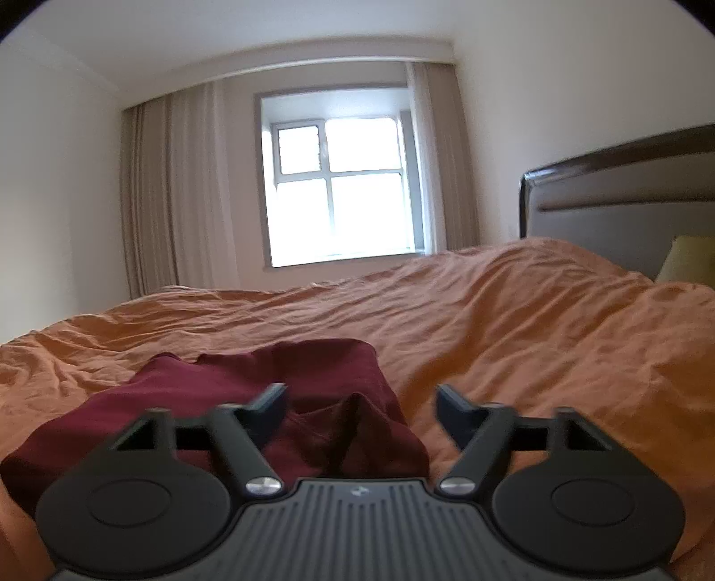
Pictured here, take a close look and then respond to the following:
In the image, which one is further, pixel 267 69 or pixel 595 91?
pixel 267 69

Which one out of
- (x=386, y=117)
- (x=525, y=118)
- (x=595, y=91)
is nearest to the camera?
(x=595, y=91)

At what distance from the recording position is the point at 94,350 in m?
0.502

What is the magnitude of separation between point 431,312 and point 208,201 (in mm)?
2655

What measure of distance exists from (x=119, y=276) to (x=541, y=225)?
10.600 ft

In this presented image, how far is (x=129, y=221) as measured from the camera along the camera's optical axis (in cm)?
243.1

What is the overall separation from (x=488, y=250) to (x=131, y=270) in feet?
9.747

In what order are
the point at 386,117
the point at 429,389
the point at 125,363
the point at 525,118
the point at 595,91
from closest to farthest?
1. the point at 429,389
2. the point at 125,363
3. the point at 595,91
4. the point at 525,118
5. the point at 386,117

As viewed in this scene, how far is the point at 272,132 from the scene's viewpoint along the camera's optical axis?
3159mm

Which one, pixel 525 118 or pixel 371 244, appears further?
pixel 371 244

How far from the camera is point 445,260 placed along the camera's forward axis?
0.890m

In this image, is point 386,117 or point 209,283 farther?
point 386,117

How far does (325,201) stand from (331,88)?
47.97 inches

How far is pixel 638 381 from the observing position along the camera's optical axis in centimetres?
18.2

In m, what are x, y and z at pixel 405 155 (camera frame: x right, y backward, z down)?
(0.470, -3.153, -1.625)

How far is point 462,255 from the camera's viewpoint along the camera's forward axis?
3.007 feet

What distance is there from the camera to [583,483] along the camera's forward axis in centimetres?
4.9

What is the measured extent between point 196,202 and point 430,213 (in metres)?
2.047

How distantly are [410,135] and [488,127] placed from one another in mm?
1152

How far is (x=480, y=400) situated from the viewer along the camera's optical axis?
255mm

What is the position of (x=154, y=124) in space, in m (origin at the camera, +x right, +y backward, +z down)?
(-1.946, -2.306, -1.774)

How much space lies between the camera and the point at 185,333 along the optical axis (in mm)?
526

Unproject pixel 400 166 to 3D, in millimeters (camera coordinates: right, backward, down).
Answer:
(435, -3321, -1568)
